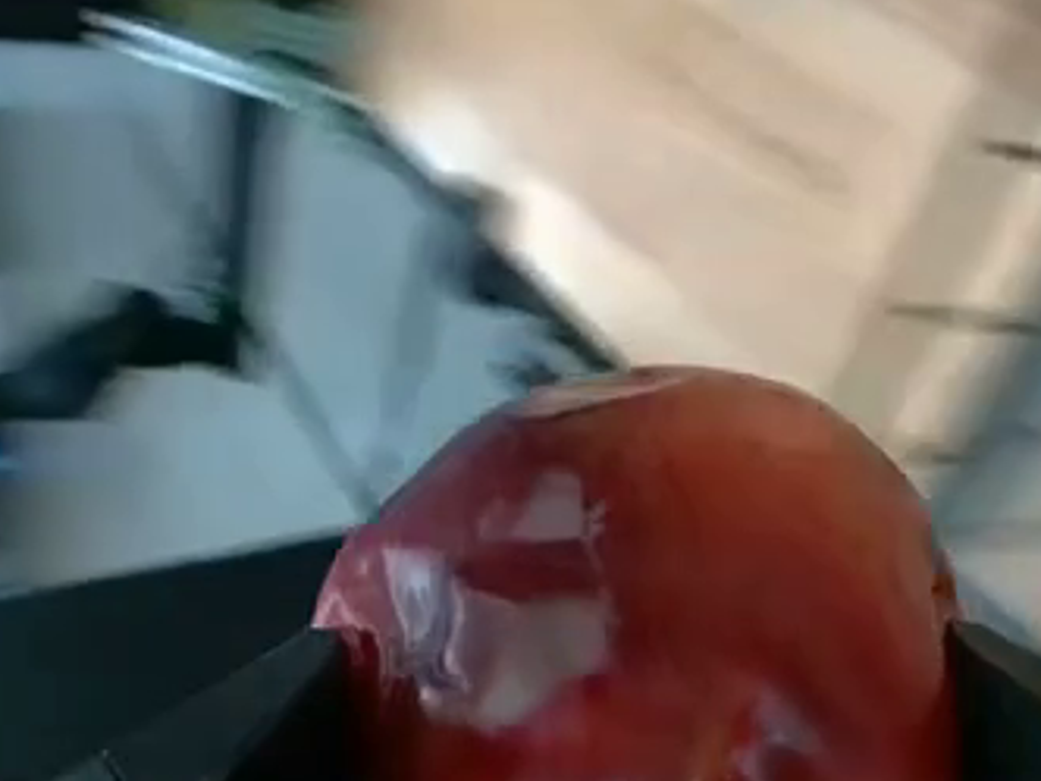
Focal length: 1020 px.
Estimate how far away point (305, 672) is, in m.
0.092
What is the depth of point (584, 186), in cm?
43.2
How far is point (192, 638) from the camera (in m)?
2.324
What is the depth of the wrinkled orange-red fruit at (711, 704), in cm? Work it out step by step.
Real size: about 5.4 cm
Edges: (357, 738), (944, 682)
Apparent size = sqrt((944 - 357)^2 + (738 - 682)^2) = 590 px
Distance = focal length * real size / apparent size = 1020 * 5.4 / 590 = 9.3 cm
